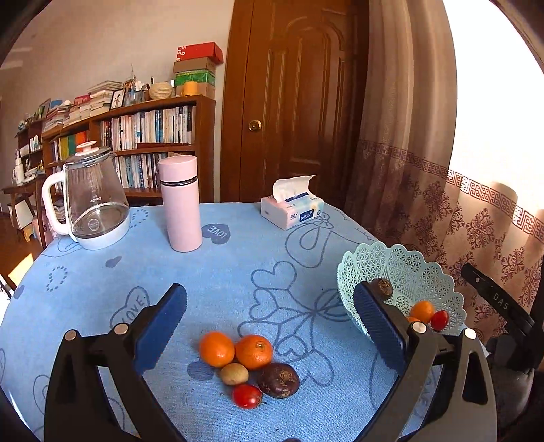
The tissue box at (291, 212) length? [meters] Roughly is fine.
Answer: 0.15 meters
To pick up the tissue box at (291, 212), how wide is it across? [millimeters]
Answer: 65 millimeters
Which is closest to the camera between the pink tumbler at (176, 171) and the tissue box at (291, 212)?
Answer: The pink tumbler
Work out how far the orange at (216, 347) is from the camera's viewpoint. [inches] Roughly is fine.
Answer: 7 inches
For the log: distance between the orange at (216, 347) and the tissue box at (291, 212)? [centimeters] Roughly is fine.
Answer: 32 centimeters
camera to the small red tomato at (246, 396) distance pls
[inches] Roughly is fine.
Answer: 6 inches
